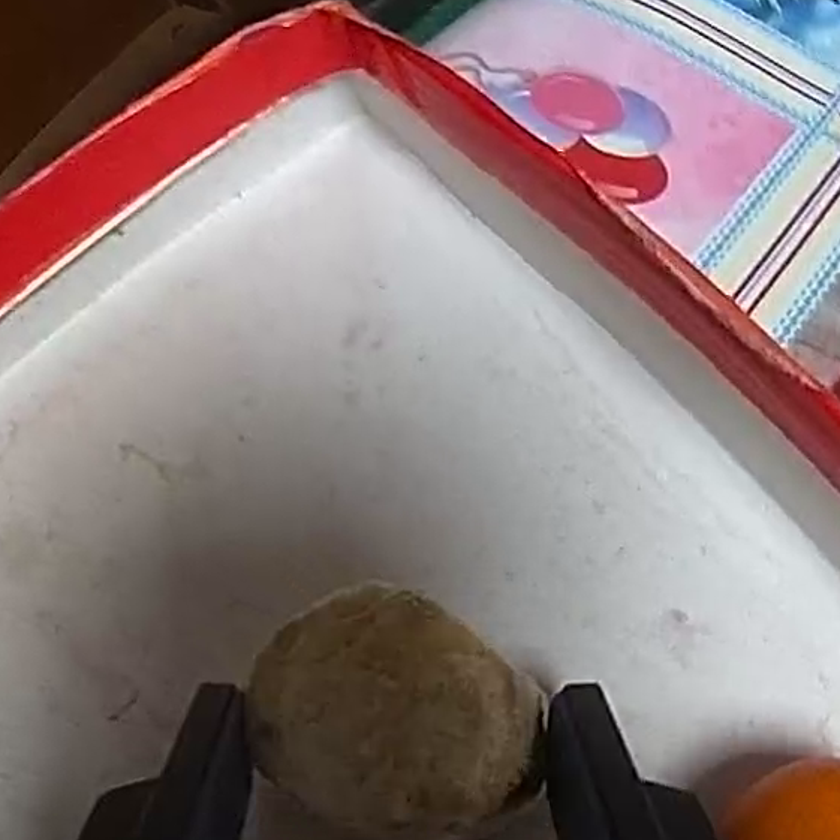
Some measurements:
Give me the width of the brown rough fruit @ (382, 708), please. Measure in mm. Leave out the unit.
36
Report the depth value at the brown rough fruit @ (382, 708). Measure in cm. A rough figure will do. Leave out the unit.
11
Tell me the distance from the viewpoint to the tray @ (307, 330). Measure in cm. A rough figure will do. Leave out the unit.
16
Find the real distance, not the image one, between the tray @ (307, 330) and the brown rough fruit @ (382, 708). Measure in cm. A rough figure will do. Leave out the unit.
8
